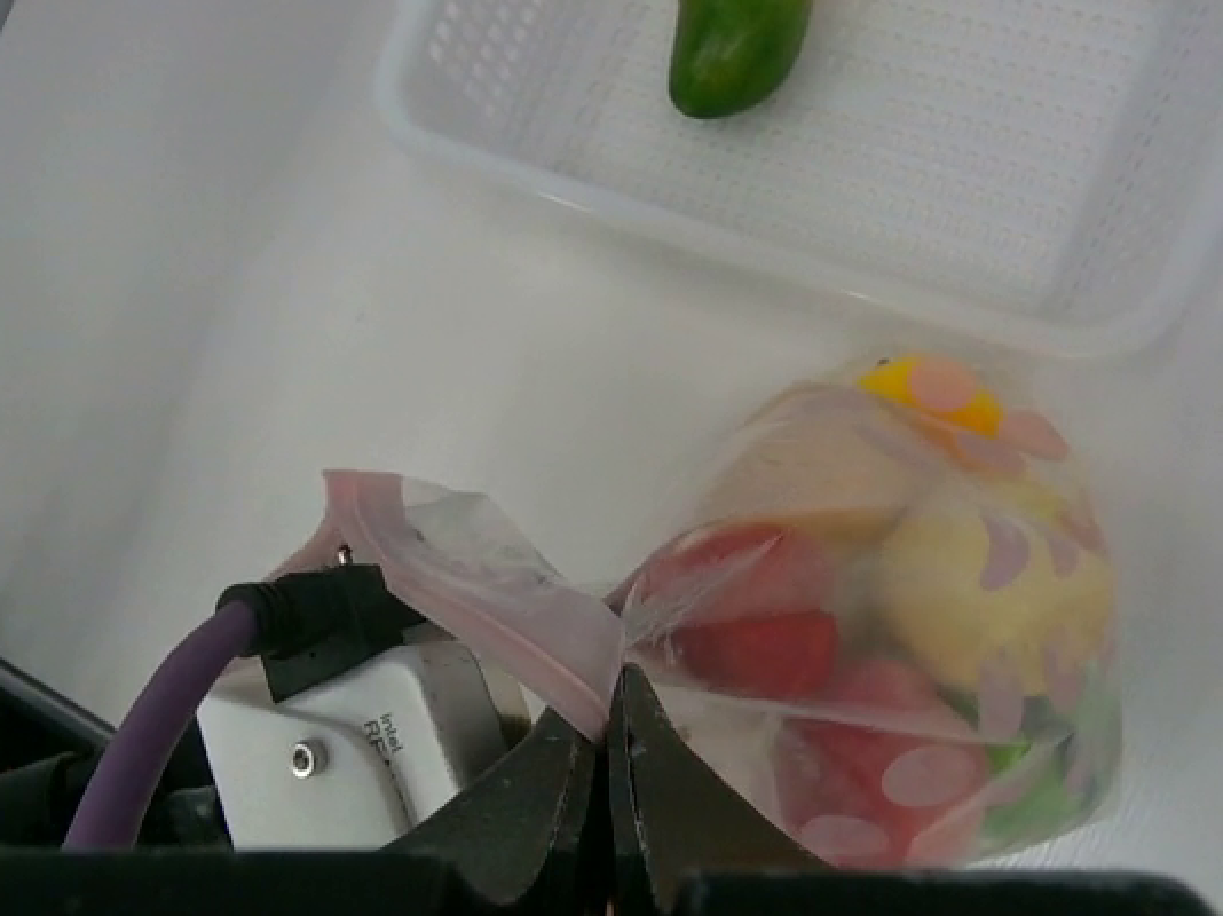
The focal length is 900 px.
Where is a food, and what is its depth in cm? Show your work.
Pixel: (736, 46)
Edges: (672, 59), (795, 59)
Span in the image = 795 − 672 = 123 px
Physical span ≈ 5.9 cm
Distance = focal length × physical span ÷ span in the image = 900 × 5.9 ÷ 123 = 43.2 cm
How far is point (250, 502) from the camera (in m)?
0.510
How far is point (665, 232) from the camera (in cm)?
36.1
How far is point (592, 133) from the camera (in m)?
0.479
